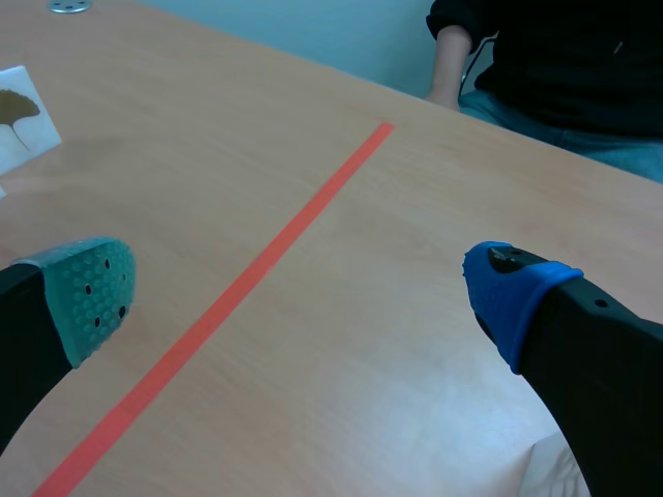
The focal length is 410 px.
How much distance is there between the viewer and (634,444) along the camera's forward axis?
0.222 ft

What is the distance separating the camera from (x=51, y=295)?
0.273 feet

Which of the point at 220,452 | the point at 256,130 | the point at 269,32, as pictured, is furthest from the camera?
the point at 269,32

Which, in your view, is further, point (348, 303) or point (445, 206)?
point (445, 206)

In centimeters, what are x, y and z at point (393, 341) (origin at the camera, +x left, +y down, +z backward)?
(-5.0, 8.5, -36.7)

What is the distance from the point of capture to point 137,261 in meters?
0.40

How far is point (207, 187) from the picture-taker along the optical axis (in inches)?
18.69

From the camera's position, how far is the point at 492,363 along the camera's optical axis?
360 mm

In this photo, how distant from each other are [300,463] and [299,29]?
41.54 inches

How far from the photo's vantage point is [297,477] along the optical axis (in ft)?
0.96

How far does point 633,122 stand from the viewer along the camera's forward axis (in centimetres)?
74.6

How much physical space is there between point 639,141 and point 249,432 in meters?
0.87

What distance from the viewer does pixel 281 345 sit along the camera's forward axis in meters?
0.36

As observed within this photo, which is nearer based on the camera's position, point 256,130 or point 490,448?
point 490,448

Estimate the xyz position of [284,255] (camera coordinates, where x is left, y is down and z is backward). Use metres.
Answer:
(0.055, 0.009, -0.420)

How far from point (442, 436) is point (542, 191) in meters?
0.35

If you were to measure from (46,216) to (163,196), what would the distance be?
4.75 inches

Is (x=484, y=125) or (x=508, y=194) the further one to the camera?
(x=484, y=125)

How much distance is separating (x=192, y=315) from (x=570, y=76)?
771 mm

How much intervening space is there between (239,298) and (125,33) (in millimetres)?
605

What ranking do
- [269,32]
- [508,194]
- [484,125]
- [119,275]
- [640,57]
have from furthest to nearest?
[269,32], [640,57], [484,125], [508,194], [119,275]

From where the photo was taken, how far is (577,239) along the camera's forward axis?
0.47 meters

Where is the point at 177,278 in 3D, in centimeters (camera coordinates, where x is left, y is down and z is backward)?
(15.5, 3.0, -39.2)
